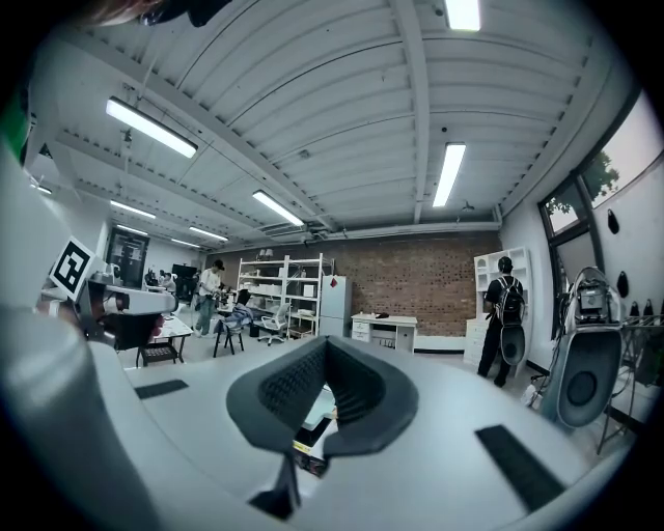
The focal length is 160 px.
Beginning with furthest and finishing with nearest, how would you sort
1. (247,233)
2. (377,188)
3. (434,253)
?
(247,233), (434,253), (377,188)

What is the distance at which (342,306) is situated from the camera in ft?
10.169

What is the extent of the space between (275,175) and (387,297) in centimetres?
318.5

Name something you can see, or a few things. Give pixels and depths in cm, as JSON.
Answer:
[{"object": "brick wall", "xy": [435, 285], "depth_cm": 293.3}]

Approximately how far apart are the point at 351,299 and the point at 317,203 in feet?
7.240

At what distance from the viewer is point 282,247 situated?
4.904m

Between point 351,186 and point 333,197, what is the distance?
1.521 ft

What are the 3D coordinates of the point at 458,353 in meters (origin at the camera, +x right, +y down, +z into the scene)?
(2.659, 1.891, 2.431)

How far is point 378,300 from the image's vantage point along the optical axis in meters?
3.402

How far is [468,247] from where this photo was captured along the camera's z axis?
2.725m

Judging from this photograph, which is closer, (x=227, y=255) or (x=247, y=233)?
(x=247, y=233)

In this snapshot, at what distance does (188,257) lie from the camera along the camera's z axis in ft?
18.767

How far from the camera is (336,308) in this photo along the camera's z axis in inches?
123.77

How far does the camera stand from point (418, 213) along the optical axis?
2.727 meters

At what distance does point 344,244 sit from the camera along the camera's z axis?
3.990 m

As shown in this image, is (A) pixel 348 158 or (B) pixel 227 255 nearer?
(A) pixel 348 158

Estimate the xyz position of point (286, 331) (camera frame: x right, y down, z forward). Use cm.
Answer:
(-102.1, 168.4, 354.5)

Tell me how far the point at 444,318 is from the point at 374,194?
287.3 centimetres
